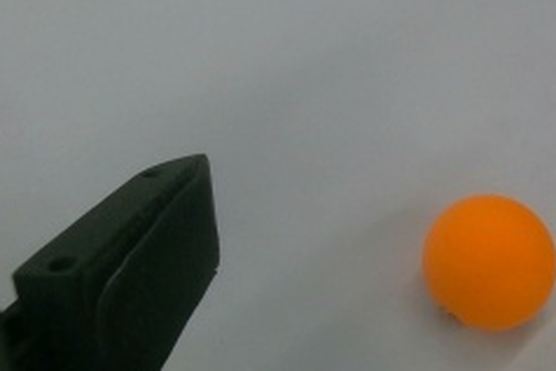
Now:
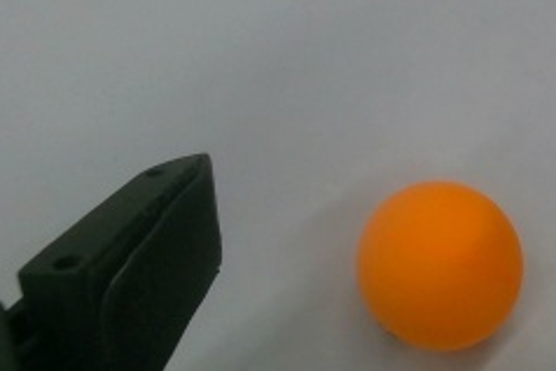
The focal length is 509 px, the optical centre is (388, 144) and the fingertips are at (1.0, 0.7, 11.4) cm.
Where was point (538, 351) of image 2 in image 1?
out of view
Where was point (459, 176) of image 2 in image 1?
[499, 190]
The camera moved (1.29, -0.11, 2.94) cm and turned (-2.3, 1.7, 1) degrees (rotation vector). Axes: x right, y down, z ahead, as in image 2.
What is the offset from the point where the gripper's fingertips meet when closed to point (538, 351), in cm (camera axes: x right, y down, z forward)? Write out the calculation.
Same point in image 1: out of view, so can't triangulate
Depth: about 13.6 cm
Right of the camera = (x - centre x) * depth / focal length = (538 - 388) * 13.6 / 509 = 4.0 cm
Down from the camera = (y - centre y) * depth / focal length = (351 - 144) * 13.6 / 509 = 5.5 cm
From the fingertips = (right, down, depth) - fingertips = (4.0, 5.5, 13.6) - (1.0, 0.7, 11.4) = (3.0, 4.8, 2.2) cm
Would the fingertips close on that exact spot? no
